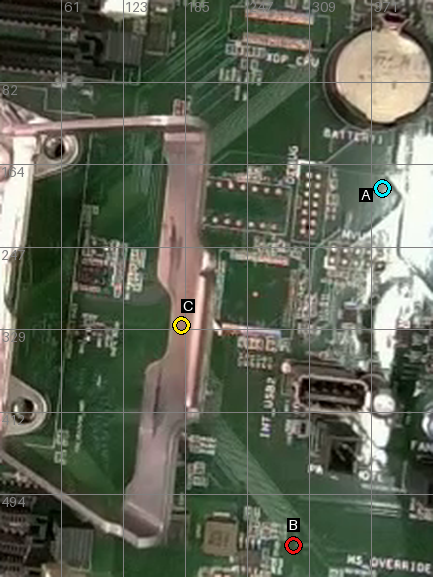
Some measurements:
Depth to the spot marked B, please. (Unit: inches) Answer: 6.6
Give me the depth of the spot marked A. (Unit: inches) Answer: 6.4
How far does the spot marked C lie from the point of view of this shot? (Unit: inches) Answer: 6.4
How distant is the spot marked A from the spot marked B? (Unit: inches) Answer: 3.1
